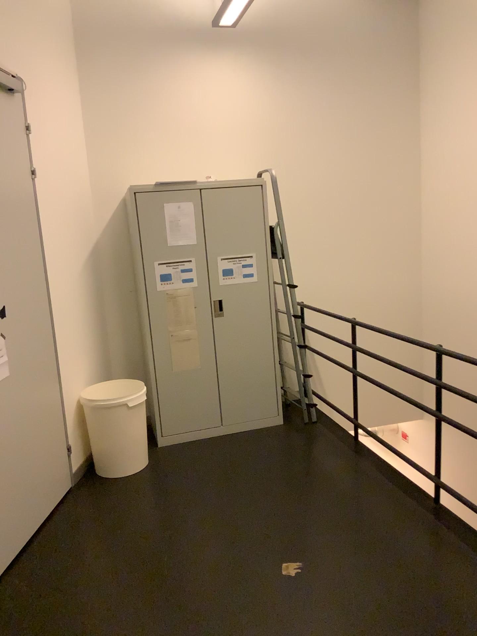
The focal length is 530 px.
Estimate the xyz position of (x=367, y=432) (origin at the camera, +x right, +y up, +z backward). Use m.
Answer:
(0.88, -0.82, -3.58)

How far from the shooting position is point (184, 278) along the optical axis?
381 centimetres

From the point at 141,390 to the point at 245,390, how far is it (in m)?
0.85

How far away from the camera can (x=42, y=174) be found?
3199 mm

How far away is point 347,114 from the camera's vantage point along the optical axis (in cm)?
453

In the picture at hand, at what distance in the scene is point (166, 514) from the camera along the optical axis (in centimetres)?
297

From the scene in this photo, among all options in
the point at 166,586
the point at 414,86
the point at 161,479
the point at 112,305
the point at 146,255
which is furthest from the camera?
the point at 414,86

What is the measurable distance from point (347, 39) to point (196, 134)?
1540mm

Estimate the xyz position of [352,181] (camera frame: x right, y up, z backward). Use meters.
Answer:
(1.01, 1.14, -4.62)

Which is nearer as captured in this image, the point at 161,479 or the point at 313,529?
the point at 313,529

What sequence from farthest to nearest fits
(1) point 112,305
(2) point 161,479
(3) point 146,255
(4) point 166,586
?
1. (1) point 112,305
2. (3) point 146,255
3. (2) point 161,479
4. (4) point 166,586

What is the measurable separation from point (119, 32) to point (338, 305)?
2845 mm

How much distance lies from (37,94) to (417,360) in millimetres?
2737

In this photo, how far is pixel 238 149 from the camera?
14.2 feet

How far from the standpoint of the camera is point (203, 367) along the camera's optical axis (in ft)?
13.0

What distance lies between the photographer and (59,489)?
319 cm

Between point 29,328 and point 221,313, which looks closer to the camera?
point 29,328

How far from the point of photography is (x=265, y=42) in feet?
14.0

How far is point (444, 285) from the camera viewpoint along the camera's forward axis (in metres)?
4.58

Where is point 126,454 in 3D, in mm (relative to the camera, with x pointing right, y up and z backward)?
(-738, -958, -3518)

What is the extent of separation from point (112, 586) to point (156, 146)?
10.2ft

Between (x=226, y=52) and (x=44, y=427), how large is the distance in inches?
123

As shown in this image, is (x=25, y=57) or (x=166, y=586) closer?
(x=166, y=586)
